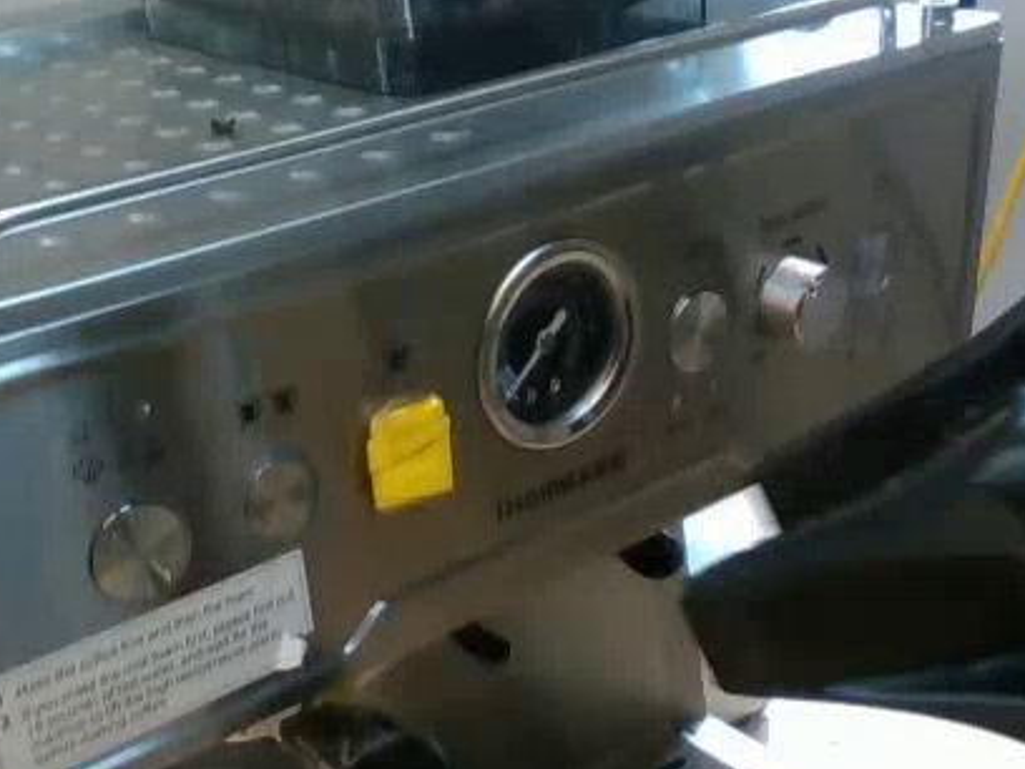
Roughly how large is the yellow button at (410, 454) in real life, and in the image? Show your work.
True size ≈ 2.1 cm
Edge pixels: (401, 403), (419, 502)
Apparent size = √((419 − 401)² + (502 − 403)²) = 101 px
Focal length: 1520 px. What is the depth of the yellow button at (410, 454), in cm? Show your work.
Depth = focal length × true size / apparent size = 1520 × 2.1 / 101 = 31.6 cm
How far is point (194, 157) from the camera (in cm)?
31.4
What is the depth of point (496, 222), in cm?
30.1
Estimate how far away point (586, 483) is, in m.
0.349
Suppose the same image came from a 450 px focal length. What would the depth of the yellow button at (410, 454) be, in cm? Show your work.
Depth = focal length × true size / apparent size = 450 × 2.1 / 101 = 9.4 cm
